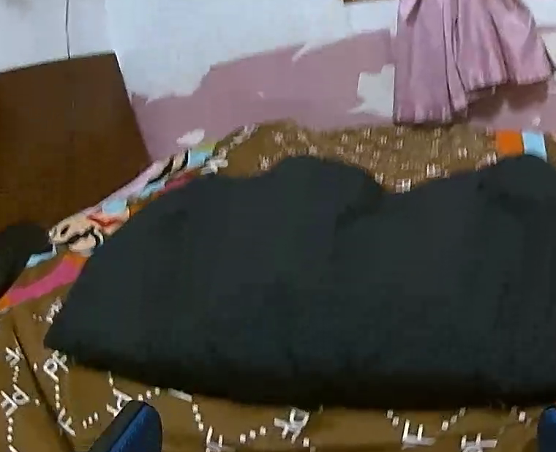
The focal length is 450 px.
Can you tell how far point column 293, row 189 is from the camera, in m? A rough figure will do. 0.45
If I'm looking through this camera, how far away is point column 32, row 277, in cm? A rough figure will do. 77
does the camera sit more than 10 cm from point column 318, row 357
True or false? True
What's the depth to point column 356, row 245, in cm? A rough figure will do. 36
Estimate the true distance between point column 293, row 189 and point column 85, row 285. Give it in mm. 231
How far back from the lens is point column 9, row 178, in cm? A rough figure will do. 109
